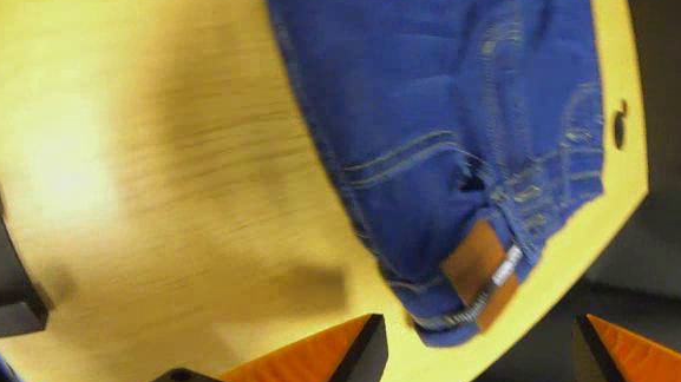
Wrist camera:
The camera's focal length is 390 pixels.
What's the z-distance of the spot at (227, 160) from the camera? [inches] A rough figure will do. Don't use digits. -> seven inches
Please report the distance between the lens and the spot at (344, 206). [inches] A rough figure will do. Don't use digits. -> eight inches
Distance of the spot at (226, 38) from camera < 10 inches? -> yes
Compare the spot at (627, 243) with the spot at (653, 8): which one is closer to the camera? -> the spot at (653, 8)
